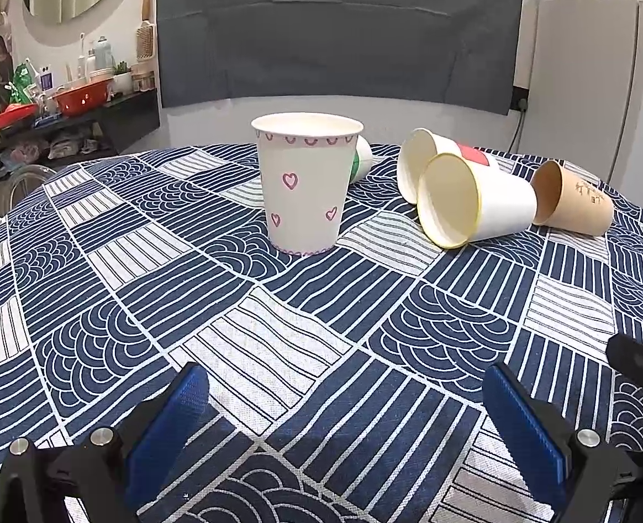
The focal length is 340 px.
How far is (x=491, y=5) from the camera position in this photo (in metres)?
0.749

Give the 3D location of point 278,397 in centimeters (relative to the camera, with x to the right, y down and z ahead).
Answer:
(-2.0, 6.2, 14.7)

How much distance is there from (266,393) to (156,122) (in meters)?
1.072

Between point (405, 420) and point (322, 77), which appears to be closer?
point (405, 420)

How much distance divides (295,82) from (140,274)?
888 millimetres

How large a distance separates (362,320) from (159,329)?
118mm

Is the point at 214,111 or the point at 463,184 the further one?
the point at 214,111

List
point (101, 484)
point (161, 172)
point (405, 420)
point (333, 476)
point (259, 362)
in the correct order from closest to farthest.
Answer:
point (101, 484) → point (333, 476) → point (405, 420) → point (259, 362) → point (161, 172)

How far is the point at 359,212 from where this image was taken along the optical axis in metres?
0.301

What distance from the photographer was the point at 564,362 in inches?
6.16

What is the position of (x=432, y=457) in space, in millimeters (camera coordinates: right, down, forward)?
(46, 83, 121)

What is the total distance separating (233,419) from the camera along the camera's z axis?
0.136 m

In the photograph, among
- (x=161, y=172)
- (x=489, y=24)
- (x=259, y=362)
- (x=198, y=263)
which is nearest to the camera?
(x=259, y=362)

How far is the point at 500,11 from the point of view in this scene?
758mm

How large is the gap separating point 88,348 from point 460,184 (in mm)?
277

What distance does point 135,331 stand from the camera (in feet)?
0.578

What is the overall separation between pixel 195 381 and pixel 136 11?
1.186 m

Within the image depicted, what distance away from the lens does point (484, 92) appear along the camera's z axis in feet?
3.046

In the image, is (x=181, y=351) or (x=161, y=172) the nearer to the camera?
(x=181, y=351)

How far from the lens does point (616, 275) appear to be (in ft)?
0.746

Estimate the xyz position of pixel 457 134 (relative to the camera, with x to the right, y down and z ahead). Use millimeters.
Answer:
(449, -429, 1019)

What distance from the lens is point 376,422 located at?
0.136m

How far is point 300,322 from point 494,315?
121mm
